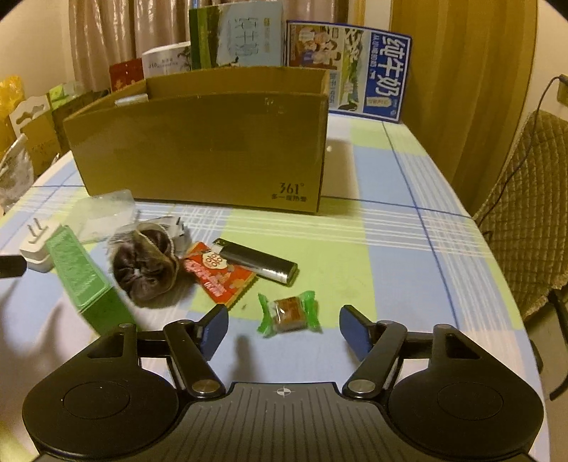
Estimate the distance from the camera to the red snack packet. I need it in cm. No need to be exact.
21
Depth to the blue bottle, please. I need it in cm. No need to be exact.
blue bottle not visible
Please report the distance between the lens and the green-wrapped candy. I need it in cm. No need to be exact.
18
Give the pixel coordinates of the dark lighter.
(256, 262)
